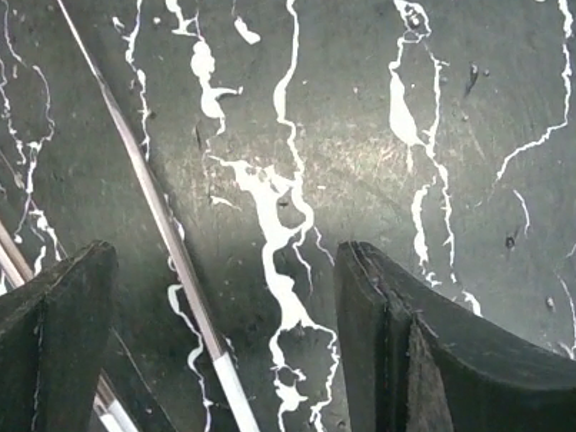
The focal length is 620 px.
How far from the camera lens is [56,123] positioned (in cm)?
22.1

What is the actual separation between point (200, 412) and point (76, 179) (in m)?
0.094

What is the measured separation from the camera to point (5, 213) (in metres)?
0.220

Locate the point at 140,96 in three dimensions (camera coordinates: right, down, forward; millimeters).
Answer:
(-54, -44, 223)

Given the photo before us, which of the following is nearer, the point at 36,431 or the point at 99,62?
the point at 36,431

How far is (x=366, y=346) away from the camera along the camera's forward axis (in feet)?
0.373

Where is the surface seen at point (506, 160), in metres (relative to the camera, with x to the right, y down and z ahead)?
(0.079, -0.020, 0.228)

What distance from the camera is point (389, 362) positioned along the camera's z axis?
96mm

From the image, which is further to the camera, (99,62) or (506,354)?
(99,62)

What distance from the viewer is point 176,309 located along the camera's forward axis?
0.222 metres

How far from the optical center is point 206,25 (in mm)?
224

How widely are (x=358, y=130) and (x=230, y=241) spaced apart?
0.061 meters

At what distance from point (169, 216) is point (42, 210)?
0.152 ft

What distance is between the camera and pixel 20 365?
86 mm

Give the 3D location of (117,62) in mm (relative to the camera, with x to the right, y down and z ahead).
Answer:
(-63, -57, 223)

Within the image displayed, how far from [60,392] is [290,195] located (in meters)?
0.132

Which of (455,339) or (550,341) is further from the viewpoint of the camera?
(550,341)

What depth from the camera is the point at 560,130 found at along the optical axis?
22.9 cm

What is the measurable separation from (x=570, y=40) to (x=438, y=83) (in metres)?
0.052

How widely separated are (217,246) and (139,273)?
3.0 centimetres

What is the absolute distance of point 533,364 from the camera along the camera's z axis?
77mm
